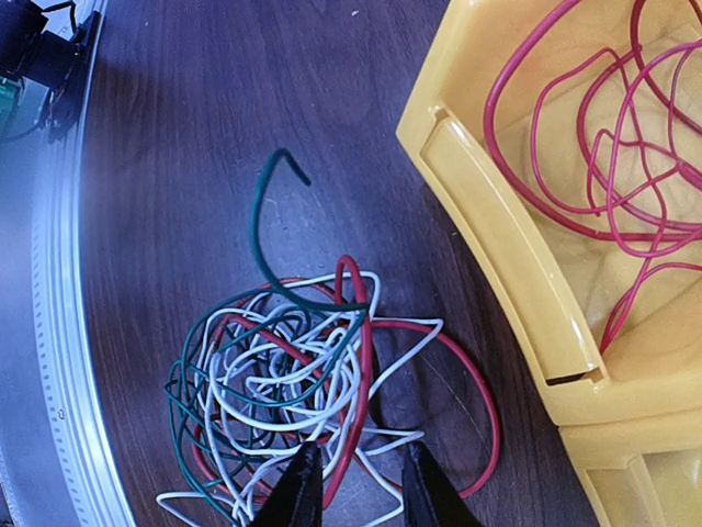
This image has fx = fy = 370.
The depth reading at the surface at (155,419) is 21.0 cm.
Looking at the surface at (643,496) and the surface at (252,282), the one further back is the surface at (252,282).
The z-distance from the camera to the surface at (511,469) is 13.1 cm.
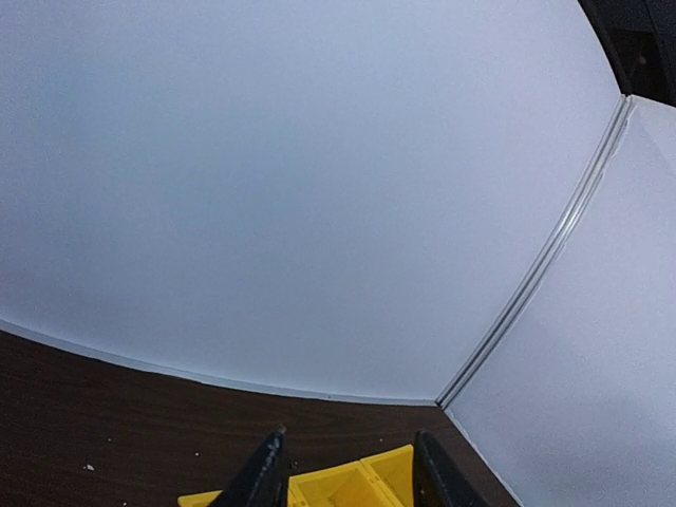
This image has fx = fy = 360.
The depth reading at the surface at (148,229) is 39.6 cm.
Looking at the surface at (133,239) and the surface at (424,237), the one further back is the surface at (424,237).
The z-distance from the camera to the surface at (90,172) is 33.4 cm.
